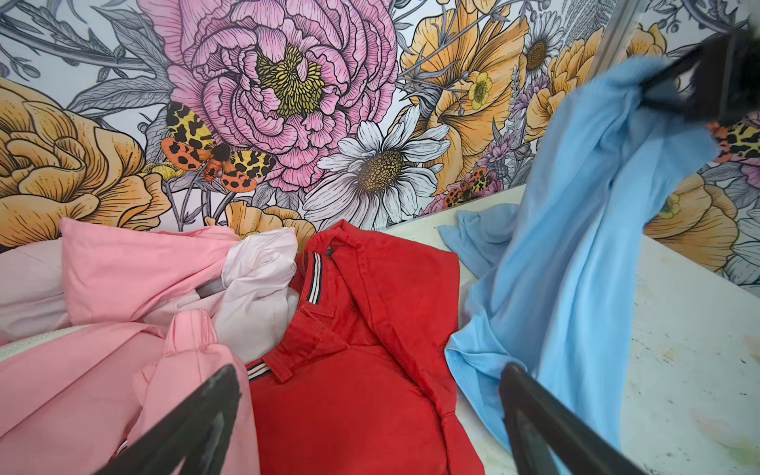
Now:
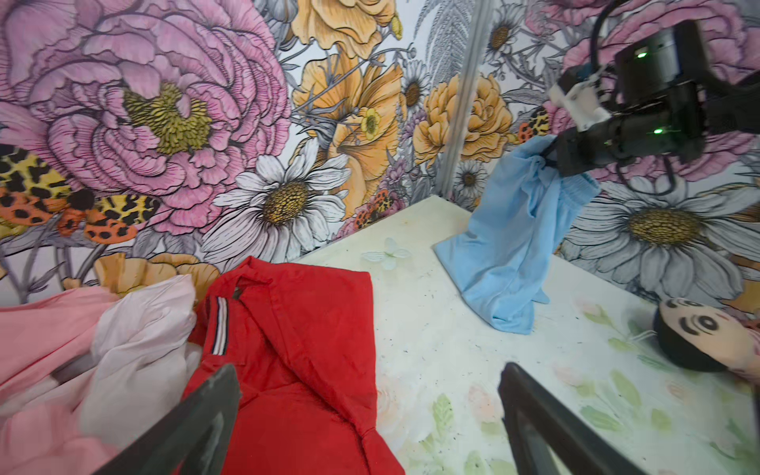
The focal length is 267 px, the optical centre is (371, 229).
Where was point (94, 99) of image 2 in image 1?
[235, 63]
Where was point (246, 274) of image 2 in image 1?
[339, 236]
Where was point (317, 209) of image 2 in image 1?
[409, 181]
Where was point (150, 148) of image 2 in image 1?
[272, 109]
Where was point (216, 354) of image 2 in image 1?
[311, 302]
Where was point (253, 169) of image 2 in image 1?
[354, 135]
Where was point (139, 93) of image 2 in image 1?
[268, 57]
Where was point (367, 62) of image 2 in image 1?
[487, 17]
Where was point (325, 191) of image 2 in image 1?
[420, 164]
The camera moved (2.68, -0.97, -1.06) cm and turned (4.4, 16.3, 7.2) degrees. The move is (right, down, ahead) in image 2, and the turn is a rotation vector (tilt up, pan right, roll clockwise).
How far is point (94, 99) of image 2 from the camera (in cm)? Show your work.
Match in image 1: (235, 63)
Lens distortion: small, but non-square pixels can throw off triangulation
Estimated depth ~ 31.8 cm
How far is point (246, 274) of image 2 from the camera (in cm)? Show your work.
Match in image 1: (339, 236)
Lens distortion: small
Corrected for the turn = (339, 236) rotated by (-4.4, -16.3, -7.2) degrees = (259, 267)
Disparity in x = 259 - 246 = 13 px
Pixels from centre = 259 - 371 = -112 px
Depth = (focal length * move right - pixels from centre * move ahead) / disparity = (267 * 2.68 - (-112) * (-1.06)) / 13 = (715.56 - 118.72) / 13 = 596.84 / 13 = 45.9 cm
